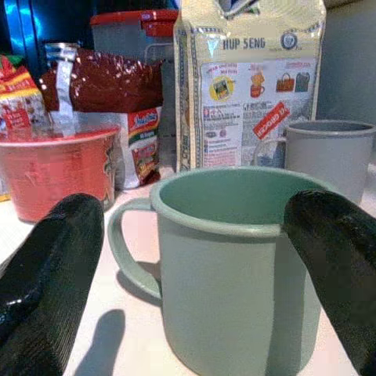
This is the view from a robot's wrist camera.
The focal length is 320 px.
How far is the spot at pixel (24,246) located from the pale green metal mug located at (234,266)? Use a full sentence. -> The vector from the spot at pixel (24,246) to the pale green metal mug located at (234,266) has a length of 7.6 cm.
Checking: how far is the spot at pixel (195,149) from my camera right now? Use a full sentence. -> The camera depth at the spot at pixel (195,149) is 35.8 cm.
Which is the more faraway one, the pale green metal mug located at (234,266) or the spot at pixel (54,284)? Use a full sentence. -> Of the pale green metal mug located at (234,266) and the spot at pixel (54,284), the more remote from the camera is the pale green metal mug located at (234,266).
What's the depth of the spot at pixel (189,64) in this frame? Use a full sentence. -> The spot at pixel (189,64) is at a depth of 33.2 cm.
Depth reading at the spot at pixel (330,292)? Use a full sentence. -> The distance from the camera to the spot at pixel (330,292) comes out to 8.3 cm.
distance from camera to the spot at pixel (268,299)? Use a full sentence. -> The spot at pixel (268,299) appears at a camera distance of 12.3 cm.
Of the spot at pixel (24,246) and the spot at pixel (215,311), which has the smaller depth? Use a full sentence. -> Looking at the spot at pixel (24,246) and the spot at pixel (215,311), the camera sits closer to the spot at pixel (24,246).
